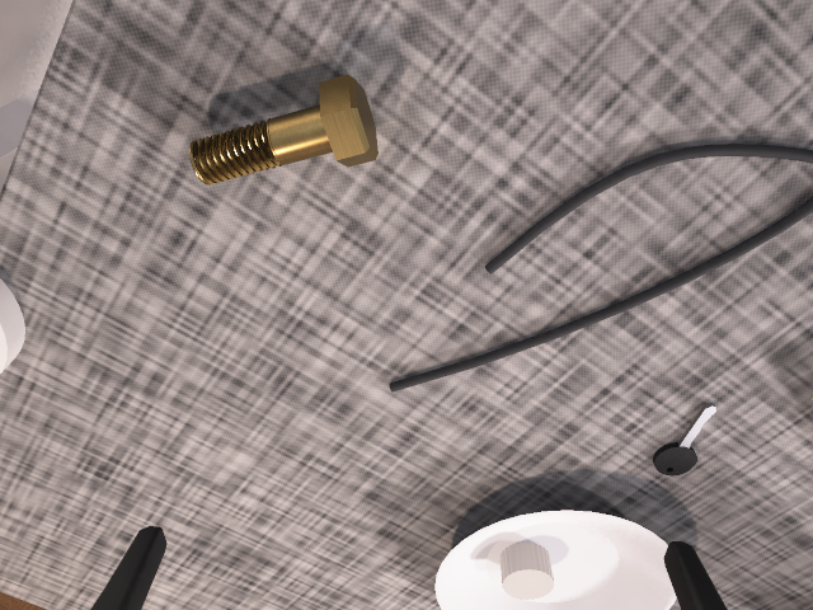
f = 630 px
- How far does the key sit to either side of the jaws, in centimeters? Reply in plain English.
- My estimate is 15.3 cm right.
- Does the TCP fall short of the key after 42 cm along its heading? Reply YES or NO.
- NO.
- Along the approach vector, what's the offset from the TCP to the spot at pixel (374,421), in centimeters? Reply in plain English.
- 19.5 cm in the pointing direction.
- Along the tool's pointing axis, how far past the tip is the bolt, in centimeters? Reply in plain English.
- Around 17.0 cm to go.
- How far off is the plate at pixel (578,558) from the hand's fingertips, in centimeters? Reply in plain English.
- About 34.9 cm.
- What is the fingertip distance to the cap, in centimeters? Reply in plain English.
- It measures 31.7 cm.
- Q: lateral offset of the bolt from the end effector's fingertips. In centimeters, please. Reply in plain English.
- It comes to 5.1 cm left.
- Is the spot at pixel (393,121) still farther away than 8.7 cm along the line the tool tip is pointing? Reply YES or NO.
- YES.
